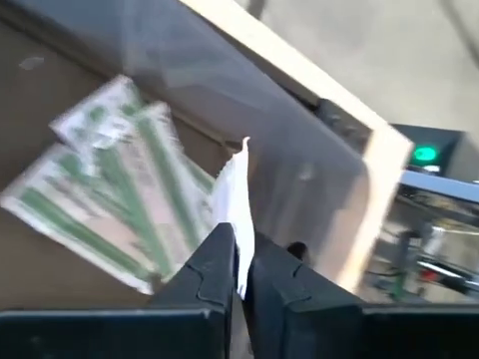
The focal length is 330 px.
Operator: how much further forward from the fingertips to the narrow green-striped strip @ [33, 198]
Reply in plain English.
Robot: The fingertips would draw even with the narrow green-striped strip @ [33, 198] after a forward move of 0.028 meters.
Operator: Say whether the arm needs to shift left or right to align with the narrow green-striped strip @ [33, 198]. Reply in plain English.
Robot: Aligning the TCP with the narrow green-striped strip @ [33, 198] requires a shift to the left.
